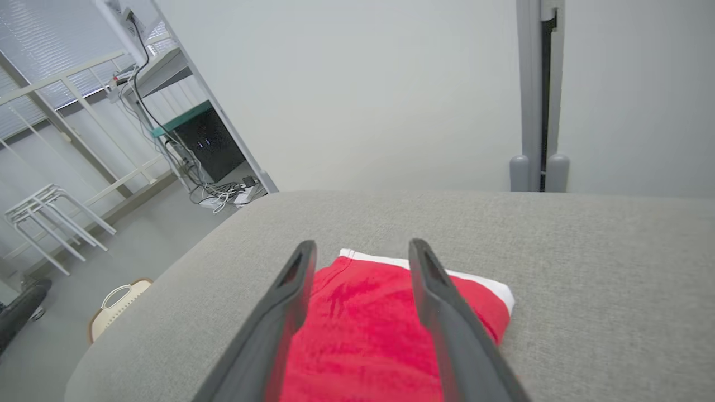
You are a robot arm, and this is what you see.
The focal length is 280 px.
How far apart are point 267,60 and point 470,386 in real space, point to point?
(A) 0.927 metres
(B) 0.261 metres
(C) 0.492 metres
A
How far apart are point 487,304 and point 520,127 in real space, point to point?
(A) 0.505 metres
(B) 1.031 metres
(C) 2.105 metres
A
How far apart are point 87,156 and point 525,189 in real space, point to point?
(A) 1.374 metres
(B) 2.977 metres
B
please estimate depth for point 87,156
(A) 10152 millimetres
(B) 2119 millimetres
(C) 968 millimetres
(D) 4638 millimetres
B
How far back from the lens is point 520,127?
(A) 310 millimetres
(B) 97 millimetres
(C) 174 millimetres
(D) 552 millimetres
D
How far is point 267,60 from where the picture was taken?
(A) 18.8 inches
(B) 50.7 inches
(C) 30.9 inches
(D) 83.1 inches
C
